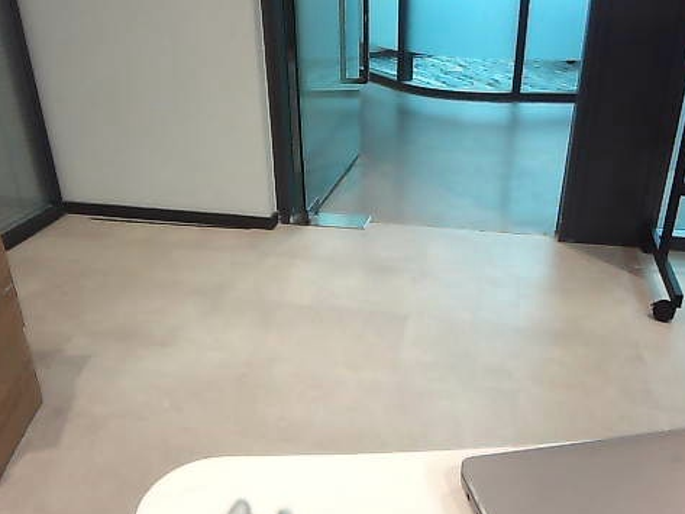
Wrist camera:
estimated depth of the point at (342, 472): 0.44 m
estimated depth of the point at (316, 73): 2.64 m
estimated depth of the point at (474, 116): 3.83 m
estimated depth of the point at (477, 194): 2.93 m
estimated depth of the point at (645, 2): 2.05 m
